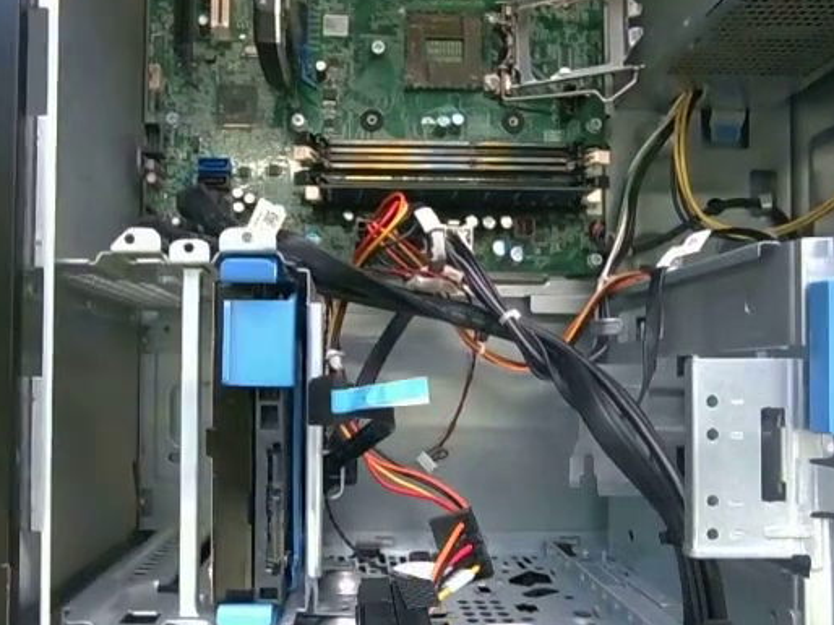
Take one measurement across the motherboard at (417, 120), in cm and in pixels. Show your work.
Real span ≈ 24.5 cm
Opposite edges: (146, 120), (606, 120)
Apparent span = 606 - 146 = 460 px
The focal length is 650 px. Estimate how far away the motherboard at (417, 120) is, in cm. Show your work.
Depth = focal length · real span / apparent span = 650 · 24.5 / 460 = 34.6 cm
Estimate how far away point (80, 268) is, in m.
0.205
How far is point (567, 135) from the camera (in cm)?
34.4
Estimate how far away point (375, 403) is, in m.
0.187
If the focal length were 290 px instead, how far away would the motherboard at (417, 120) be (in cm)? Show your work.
Depth = focal length · real span / apparent span = 290 · 24.5 / 460 = 15.4 cm
